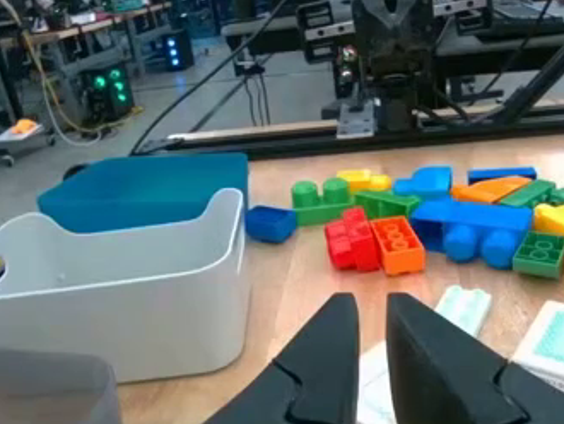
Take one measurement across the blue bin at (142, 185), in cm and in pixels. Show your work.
Actual size: about 20.6 cm
Edges: (37, 203), (246, 177)
Apparent size = sqrt((246 - 37)^2 + (203 - 177)^2) = 211 px
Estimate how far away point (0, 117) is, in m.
3.494
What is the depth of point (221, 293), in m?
0.349
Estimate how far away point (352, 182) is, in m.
0.578
